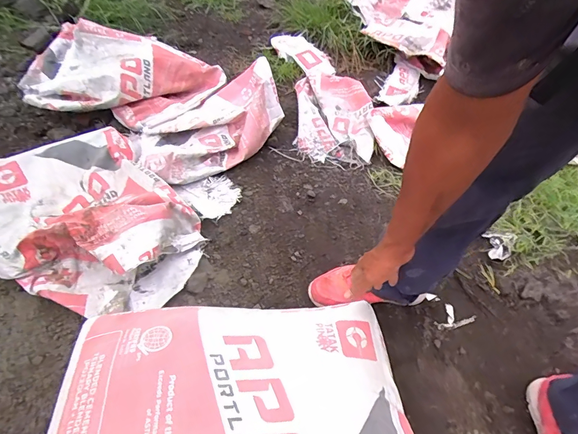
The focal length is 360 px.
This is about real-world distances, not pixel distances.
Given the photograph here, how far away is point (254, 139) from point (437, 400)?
0.764 m

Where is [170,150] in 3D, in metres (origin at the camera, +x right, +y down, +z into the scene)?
(-0.313, -0.176, 0.962)

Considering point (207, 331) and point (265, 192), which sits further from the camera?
point (265, 192)

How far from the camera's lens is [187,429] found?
1.632 feet

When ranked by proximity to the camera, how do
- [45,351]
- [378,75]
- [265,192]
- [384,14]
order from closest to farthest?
[45,351] < [265,192] < [378,75] < [384,14]

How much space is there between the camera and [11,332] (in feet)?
2.293

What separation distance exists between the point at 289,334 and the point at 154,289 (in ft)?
1.079

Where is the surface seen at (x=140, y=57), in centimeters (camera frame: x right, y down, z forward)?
(-42.5, -45.7, 104.2)

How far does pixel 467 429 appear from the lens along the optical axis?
0.667 m

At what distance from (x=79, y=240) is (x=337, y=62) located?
1.111 meters

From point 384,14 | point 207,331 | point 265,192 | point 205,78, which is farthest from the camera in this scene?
point 384,14

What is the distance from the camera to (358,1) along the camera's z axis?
152.5cm

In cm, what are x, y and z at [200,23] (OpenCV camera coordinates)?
(-35.2, -76.9, 144.3)

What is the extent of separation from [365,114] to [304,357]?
2.816 feet

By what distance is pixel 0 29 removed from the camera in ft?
4.058

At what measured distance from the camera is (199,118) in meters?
1.065

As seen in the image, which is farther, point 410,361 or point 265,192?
point 265,192

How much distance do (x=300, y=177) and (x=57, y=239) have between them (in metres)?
0.618

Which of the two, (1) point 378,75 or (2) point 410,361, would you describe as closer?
(2) point 410,361

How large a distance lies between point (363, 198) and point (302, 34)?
81.3 centimetres

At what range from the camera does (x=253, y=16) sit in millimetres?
1524

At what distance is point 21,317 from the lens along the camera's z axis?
72.0 cm

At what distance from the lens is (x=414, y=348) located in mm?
743
